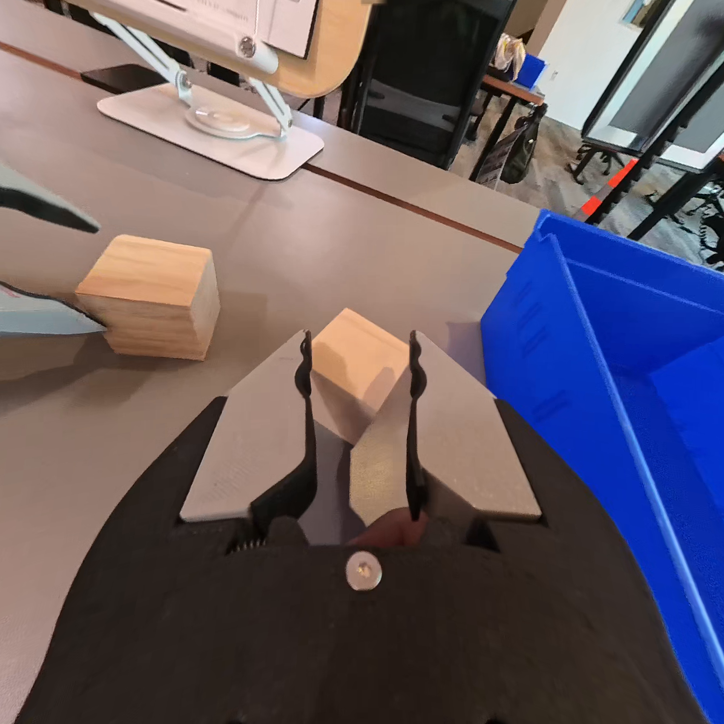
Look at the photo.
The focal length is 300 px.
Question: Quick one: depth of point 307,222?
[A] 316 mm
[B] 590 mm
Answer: [A] 316 mm

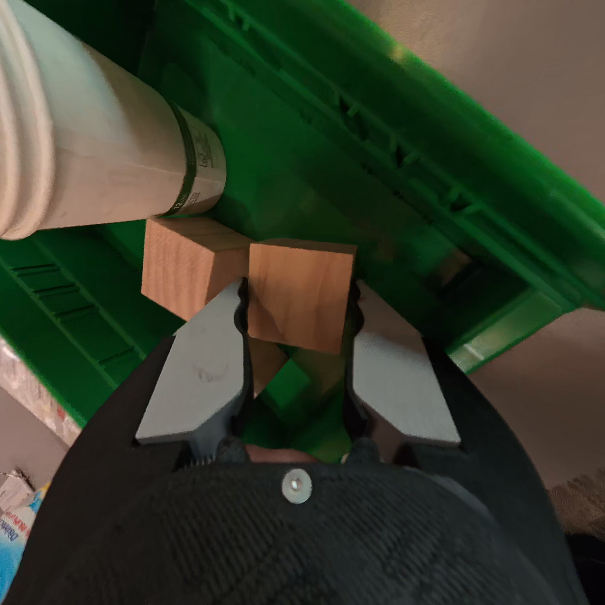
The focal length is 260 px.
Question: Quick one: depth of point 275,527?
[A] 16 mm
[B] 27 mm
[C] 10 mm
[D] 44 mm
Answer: [D] 44 mm

